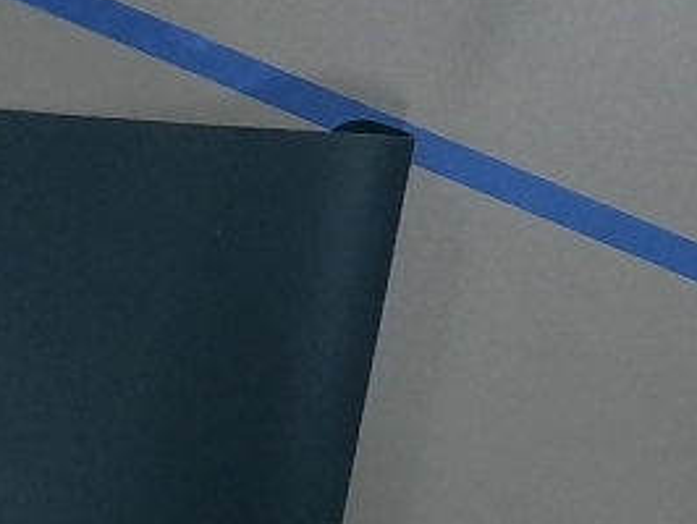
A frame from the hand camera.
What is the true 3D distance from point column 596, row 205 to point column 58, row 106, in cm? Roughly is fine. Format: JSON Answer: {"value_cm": 15}
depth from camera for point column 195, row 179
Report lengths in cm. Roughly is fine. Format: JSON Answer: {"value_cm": 32}
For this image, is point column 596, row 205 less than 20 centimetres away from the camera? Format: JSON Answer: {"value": false}
